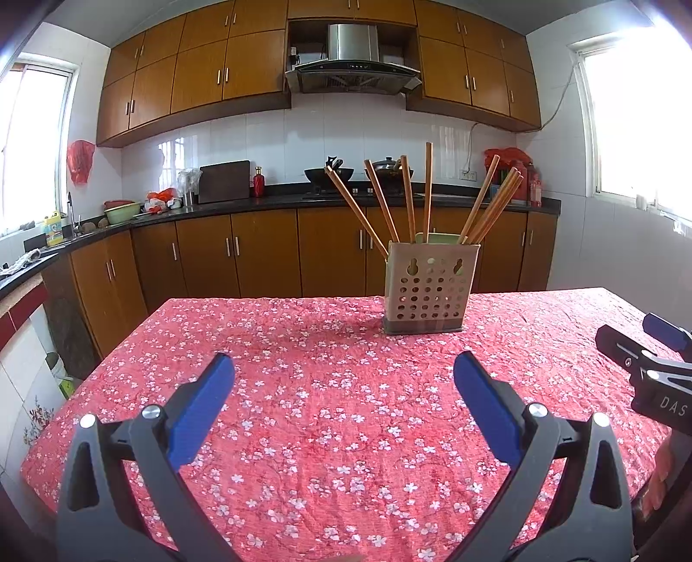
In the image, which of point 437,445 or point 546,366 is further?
point 546,366

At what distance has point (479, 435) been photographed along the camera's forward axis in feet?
0.67

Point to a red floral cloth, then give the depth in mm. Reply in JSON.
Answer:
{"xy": [303, 411], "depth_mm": 250}

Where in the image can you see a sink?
(71, 238)

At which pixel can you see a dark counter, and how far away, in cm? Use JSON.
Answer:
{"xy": [260, 201], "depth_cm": 149.7}

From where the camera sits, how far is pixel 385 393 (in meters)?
0.28

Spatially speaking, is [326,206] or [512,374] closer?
[512,374]

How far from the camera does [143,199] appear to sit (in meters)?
1.72

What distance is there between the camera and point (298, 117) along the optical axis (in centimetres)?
168.1

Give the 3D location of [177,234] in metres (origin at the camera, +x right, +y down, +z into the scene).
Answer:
(-1.000, -0.287, 1.339)

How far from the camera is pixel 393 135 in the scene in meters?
1.78

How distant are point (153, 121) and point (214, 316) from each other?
5.927 ft

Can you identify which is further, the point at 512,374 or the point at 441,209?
the point at 441,209

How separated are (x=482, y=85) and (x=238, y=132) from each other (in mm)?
1867

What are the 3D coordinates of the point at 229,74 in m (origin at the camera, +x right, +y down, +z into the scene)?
(-0.740, -1.335, 1.195)

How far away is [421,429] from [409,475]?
0.179ft

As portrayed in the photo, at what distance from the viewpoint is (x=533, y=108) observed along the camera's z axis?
1.40 m

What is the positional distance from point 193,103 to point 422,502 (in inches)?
79.73

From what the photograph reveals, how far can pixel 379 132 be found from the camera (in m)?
1.77

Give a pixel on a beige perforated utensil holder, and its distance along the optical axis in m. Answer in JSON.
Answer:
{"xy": [428, 288], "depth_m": 0.367}

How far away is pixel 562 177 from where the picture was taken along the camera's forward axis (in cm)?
139.4
